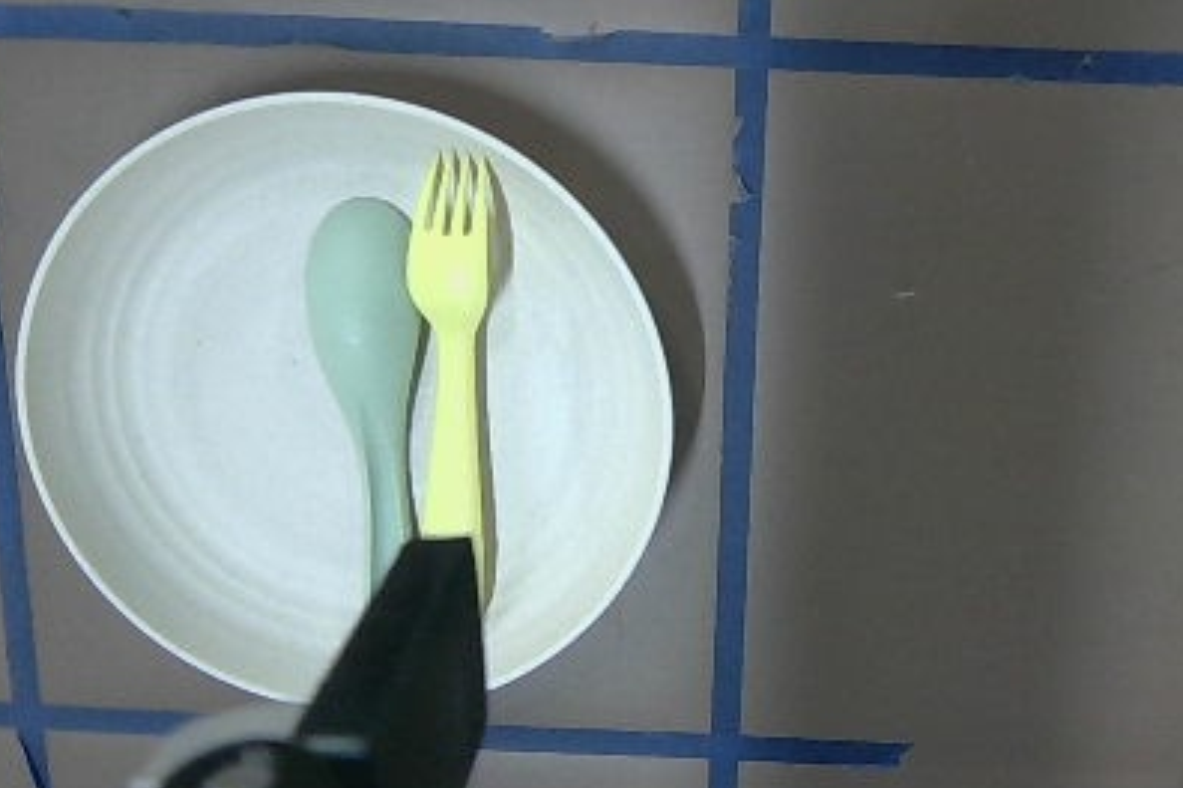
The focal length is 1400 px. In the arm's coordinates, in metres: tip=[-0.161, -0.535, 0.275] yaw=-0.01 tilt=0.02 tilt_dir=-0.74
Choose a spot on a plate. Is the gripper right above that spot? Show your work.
Plate: at (174, 413)
Spot straight below the gripper: (841, 165)
Offset right in the picture ≈ -0.212 m
Offset up in the picture ≈ -0.075 m
Picture right, in the arm's axes = (cos(yaw), sin(yaw)) = (cos(-0.01), sin(-0.01)) = (1.000, -0.010)
Picture up, in the arm's axes = (-sin(yaw), cos(yaw)) = (0.010, 1.000)
Move = offset right * picture right + offset up * picture up = -0.212 * (1.000, -0.010) + (-0.075) * (0.010, 1.000) = (-0.213, -0.073) m
New position = tip + move = (-0.161, -0.535) + (-0.213, -0.073) = (-0.374, -0.608) m
Distance to move = sqrt((-0.213)^2 + (-0.073)^2) = 0.225 m
Lined up (within 0.02 m)? 0.225 >= 0.02, so no
